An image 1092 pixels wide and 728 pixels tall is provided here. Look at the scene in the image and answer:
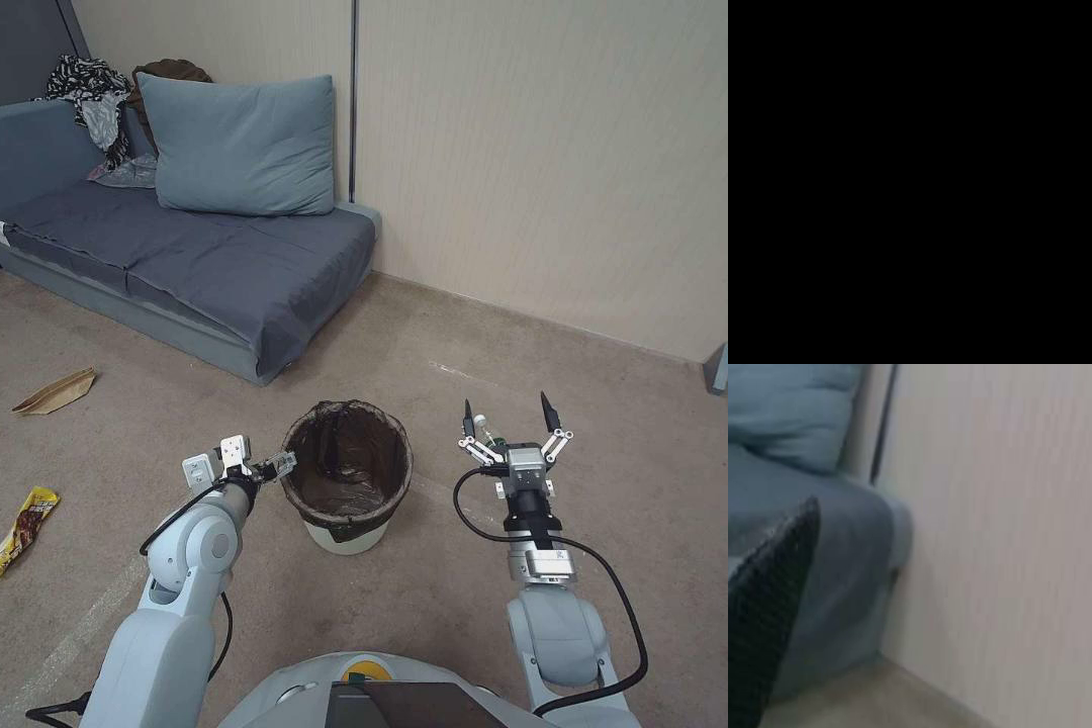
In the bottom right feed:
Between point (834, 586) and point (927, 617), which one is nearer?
point (834, 586)

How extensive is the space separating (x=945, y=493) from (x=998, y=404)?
0.616 ft

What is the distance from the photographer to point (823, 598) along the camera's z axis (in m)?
0.946

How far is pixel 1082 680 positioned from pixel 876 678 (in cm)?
43.8

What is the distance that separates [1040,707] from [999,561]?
23.6 centimetres

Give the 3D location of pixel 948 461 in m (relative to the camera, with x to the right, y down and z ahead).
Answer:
(0.085, -0.137, 1.097)

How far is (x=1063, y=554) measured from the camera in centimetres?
96.4

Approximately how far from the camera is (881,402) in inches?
46.49

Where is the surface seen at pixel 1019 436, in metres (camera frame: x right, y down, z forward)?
(0.221, -0.166, 1.001)

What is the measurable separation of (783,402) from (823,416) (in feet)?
0.263

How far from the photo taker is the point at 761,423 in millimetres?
1077

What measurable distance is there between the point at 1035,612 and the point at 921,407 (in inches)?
16.52

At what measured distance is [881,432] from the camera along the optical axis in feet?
3.896

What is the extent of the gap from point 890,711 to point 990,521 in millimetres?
347

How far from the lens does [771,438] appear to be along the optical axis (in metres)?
1.082

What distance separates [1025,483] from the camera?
99.9cm

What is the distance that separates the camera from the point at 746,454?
1.056m

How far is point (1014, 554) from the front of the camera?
3.357ft

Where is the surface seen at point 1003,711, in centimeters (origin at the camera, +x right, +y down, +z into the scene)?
(19.6, 25.7, 105.6)

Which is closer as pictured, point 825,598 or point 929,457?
point 825,598
